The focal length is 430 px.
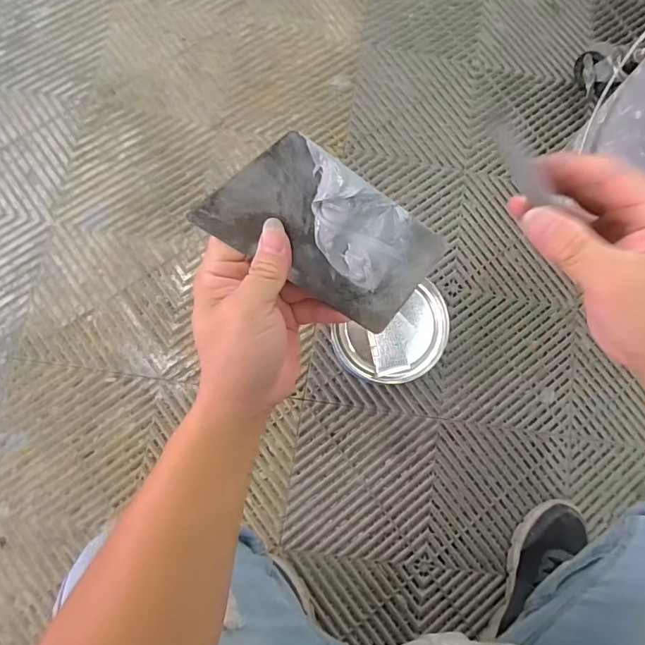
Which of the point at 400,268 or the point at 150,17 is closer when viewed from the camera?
the point at 400,268

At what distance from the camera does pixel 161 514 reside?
0.242m

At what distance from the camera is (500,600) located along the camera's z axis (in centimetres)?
57.5

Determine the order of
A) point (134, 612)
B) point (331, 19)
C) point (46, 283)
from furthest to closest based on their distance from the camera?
point (331, 19)
point (46, 283)
point (134, 612)

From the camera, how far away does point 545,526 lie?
55.7 centimetres

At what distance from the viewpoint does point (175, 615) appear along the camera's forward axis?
0.771 feet

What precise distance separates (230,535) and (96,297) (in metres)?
0.506

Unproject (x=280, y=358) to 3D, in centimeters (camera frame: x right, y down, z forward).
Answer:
(-2.2, 2.1, 25.6)

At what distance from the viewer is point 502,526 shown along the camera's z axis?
0.597m

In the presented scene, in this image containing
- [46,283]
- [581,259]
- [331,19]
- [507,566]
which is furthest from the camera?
[331,19]

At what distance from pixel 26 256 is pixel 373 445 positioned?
1.859ft

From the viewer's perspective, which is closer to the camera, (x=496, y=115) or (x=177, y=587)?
(x=177, y=587)

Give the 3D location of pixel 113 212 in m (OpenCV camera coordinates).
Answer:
(-0.303, -0.163, 0.672)

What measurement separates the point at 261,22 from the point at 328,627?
0.917 metres

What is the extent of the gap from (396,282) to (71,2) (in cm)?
77.9

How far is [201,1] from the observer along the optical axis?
2.379ft

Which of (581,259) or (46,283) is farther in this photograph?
(46,283)

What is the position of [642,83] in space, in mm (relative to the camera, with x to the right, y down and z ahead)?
(364, -271, 459)

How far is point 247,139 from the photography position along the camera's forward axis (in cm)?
70.0

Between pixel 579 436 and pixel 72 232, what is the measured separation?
80.9 cm

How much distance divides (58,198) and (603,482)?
90.6 centimetres

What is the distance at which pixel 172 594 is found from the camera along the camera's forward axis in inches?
9.20

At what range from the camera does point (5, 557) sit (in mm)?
602
